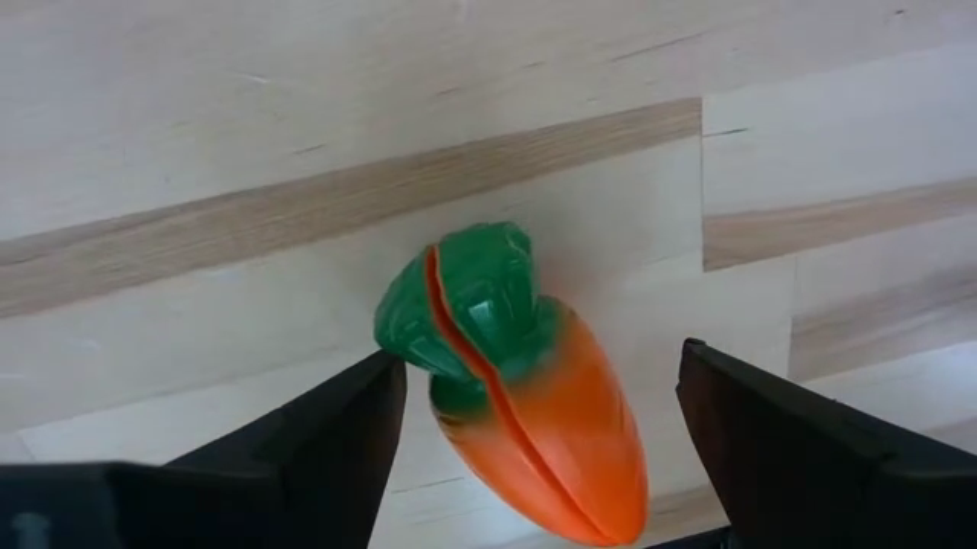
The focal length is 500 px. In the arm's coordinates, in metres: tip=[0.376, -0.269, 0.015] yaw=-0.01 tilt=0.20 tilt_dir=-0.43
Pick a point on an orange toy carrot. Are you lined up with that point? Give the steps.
Orange toy carrot: at (533, 420)
Where the gripper would land: (538, 366)
Gap right in the picture ≈ -0.006 m
Gap up in the picture ≈ 0.000 m
Picture right, in the arm's axes = (cos(yaw), sin(yaw)) = (cos(-0.01), sin(-0.01)) = (1.000, -0.010)
Picture up, in the arm's axes = (-sin(yaw), cos(yaw)) = (0.010, 1.000)
Move = gap right · picture right + gap up · picture up = -0.006 · (1.000, -0.010) + 0.000 · (0.010, 1.000) = (-0.006, 0.000) m
New position = tip + move = (0.376, -0.269) + (-0.006, 0.000) = (0.370, -0.269) m
Distance to move = √((-0.006)² + 0.000²) = 0.006 m
Lined up (within 0.02 m)? 0.006 < 0.02, so yes
